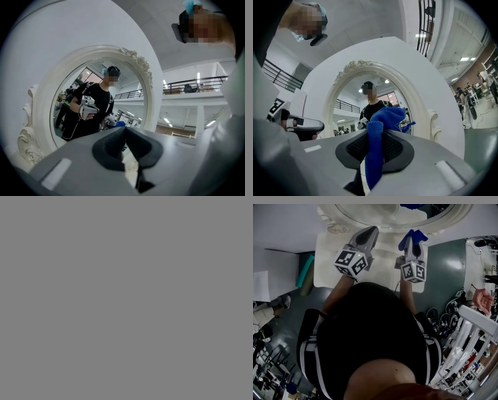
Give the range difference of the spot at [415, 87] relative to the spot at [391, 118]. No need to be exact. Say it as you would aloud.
Nine centimetres.
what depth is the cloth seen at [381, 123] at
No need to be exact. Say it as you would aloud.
Nine centimetres.
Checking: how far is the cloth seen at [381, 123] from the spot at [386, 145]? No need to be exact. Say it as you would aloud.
Four centimetres.
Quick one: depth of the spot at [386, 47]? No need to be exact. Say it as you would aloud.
Forty-one centimetres.
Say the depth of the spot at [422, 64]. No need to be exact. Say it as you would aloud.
Twenty-six centimetres.
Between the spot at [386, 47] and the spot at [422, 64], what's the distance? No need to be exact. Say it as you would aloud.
Thirty-three centimetres.
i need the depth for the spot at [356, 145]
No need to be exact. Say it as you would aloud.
Six centimetres.
